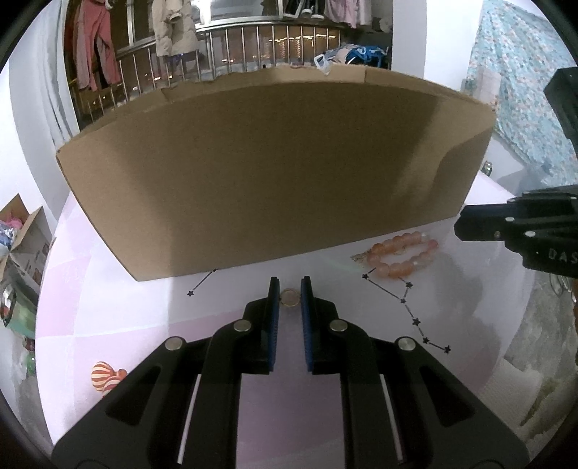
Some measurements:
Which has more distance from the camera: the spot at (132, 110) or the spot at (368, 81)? The spot at (368, 81)
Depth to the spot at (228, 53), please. 154.7cm
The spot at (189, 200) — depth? 10.2cm
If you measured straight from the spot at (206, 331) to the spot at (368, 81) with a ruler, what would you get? 34.9cm
